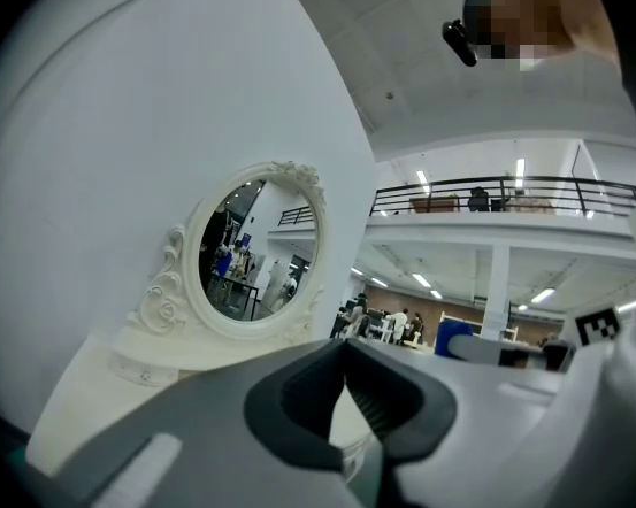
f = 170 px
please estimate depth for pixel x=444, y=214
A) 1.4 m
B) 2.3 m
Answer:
B) 2.3 m
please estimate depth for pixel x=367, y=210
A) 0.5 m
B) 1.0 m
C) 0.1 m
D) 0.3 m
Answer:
B) 1.0 m
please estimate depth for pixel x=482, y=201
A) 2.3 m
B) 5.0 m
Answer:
A) 2.3 m
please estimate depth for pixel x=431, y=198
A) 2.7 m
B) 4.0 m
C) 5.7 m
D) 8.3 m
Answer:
A) 2.7 m
